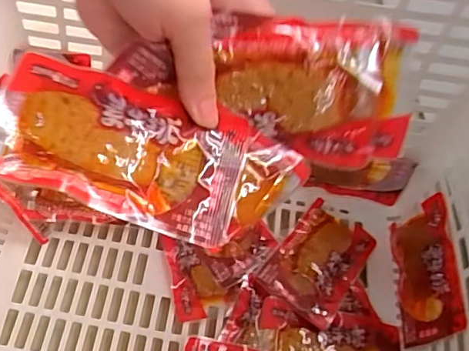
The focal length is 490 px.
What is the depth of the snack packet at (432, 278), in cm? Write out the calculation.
Edge pixels: (422, 202), (442, 338)
Real size ~ 11.0 cm
Apparent size = sqrt((442 - 422)**2 + (338 - 202)**2) = 137 px
Distance = focal length * real size / apparent size = 490 * 11.0 / 137 = 39.3 cm
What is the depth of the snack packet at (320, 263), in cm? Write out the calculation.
Edge pixels: (357, 223), (294, 310)
Real size ~ 9.1 cm
Apparent size = sqrt((357 - 294)**2 + (310 - 223)**2) = 107 px
Distance = focal length * real size / apparent size = 490 * 9.1 / 107 = 41.7 cm
